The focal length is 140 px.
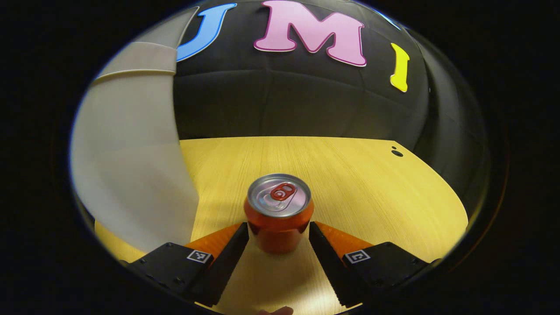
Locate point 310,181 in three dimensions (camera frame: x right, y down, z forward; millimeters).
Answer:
(67, 59, 298)

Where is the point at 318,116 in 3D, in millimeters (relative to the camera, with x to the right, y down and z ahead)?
(134, -164, 462)

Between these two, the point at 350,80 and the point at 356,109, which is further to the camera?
the point at 356,109

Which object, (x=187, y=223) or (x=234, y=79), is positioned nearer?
(x=187, y=223)

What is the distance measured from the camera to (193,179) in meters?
0.285

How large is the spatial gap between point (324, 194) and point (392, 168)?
0.289 m

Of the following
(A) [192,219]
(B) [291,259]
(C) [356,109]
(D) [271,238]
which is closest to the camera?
(D) [271,238]

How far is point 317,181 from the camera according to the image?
29.9 cm

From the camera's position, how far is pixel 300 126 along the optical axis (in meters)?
0.488

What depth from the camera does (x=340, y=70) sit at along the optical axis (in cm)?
33.0

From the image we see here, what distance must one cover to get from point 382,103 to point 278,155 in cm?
48.0

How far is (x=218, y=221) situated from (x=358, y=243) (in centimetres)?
20.7

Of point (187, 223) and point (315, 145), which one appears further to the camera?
point (315, 145)

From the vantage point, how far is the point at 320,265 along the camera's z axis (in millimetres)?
128

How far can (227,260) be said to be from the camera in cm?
6.9

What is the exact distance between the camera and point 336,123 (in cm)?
48.2

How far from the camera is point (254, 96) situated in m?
0.387

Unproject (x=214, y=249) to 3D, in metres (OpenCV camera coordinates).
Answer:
(-0.050, 0.079, 0.076)

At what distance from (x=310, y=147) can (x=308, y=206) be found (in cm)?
34.4

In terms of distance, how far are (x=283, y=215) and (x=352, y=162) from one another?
0.337 m

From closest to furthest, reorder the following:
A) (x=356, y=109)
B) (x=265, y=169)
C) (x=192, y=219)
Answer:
(x=192, y=219) → (x=265, y=169) → (x=356, y=109)

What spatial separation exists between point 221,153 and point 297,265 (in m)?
0.374

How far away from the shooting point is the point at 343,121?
0.477 m
